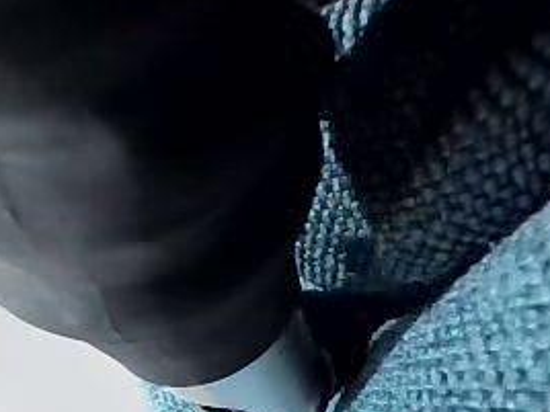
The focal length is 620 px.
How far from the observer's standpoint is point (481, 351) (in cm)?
6.1

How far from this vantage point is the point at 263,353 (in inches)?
3.13

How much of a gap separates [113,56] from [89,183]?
12mm

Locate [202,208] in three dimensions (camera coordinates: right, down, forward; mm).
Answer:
(-7, 0, 65)

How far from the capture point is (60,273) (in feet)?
0.228

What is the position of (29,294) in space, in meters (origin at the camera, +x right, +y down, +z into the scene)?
(-0.028, 0.010, 0.074)

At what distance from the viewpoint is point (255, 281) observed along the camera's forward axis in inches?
2.82

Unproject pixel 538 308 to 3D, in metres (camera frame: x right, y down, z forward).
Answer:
(0.025, 0.009, 0.055)

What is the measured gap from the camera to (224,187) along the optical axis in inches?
2.54

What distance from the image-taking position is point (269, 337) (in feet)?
0.253

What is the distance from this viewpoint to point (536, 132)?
0.066 meters

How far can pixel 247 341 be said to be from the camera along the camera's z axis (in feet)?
0.247

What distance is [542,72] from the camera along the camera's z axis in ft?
0.212
